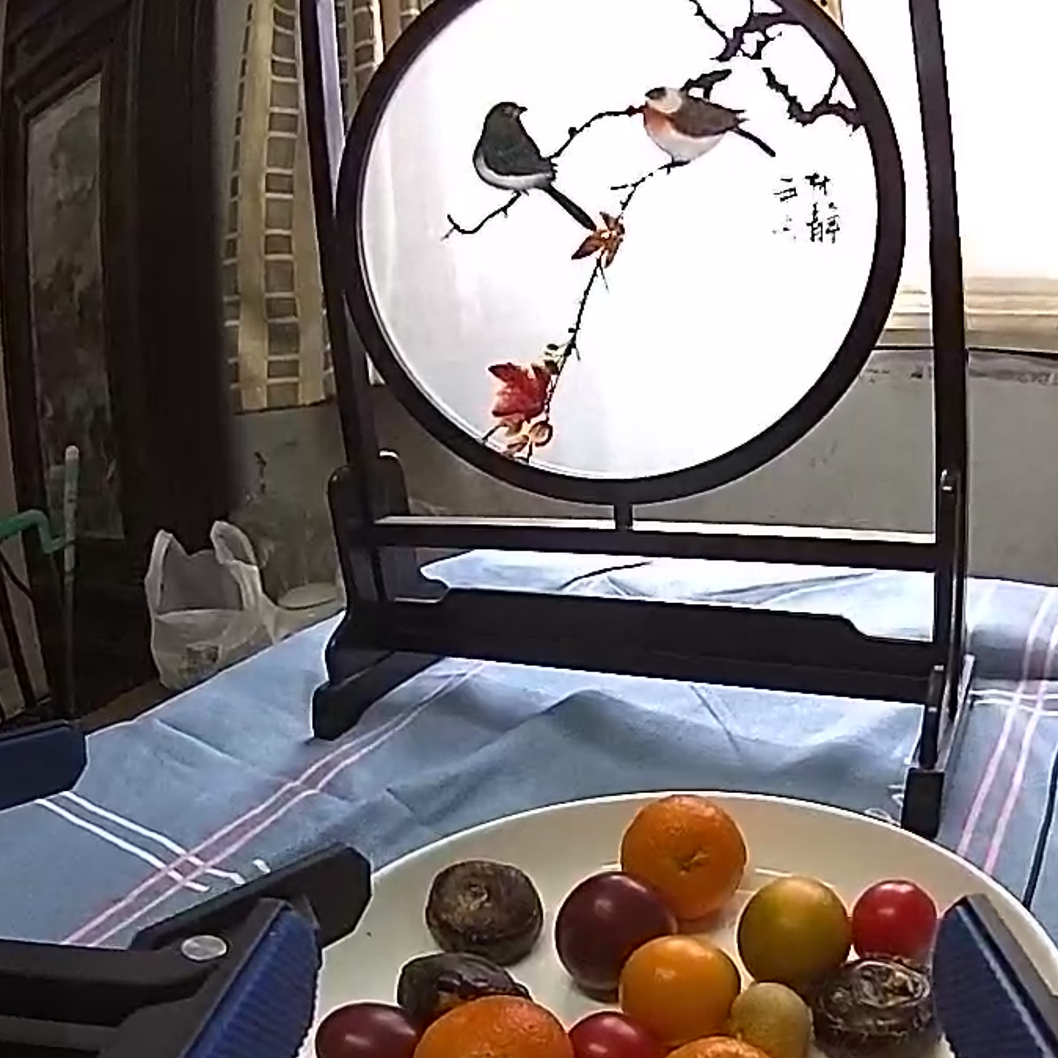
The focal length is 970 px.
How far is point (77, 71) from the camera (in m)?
1.324
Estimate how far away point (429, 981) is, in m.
0.274
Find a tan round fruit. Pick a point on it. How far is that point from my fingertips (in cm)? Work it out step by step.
Where the fingertips would meet: at (635, 923), depth ≈ 12.9 cm
Tan round fruit: at (791, 937), depth ≈ 29.6 cm
Forward = object depth − fingertip depth = 29.6 − 12.9 = 16.7 cm
Right of the fingertips ≈ 5.1 cm
Down from the fingertips ≈ 5.3 cm
Distance = √(forward² + right² + down²) = √(16.7² + 5.1² + 5.3²) = 18.2 cm
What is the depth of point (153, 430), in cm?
148.4
